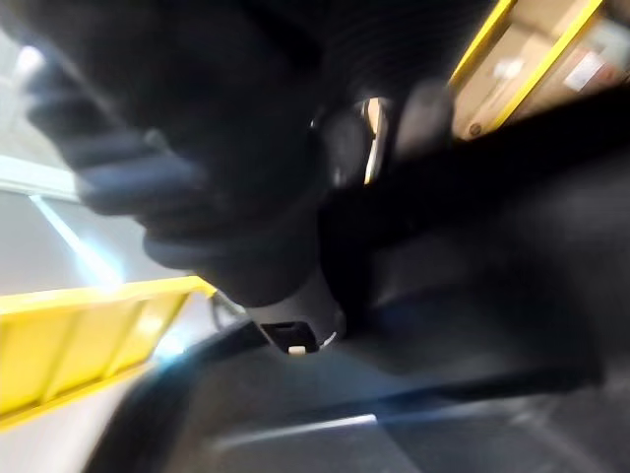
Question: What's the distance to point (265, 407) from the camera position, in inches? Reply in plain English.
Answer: The z-distance from the camera to point (265, 407) is 5.3 in.

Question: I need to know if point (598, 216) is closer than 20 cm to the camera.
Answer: yes

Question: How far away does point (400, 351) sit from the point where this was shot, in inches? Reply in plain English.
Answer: The z-distance from the camera to point (400, 351) is 4.2 in.

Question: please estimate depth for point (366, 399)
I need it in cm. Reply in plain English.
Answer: The estimated depth of point (366, 399) from the camera is 10.2 cm.

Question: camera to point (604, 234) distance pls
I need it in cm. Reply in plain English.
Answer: Point (604, 234) is at a depth of 11.6 cm.

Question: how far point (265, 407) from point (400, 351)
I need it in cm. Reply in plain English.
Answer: Measured point to point, point (265, 407) and point (400, 351) are 6.9 cm apart.

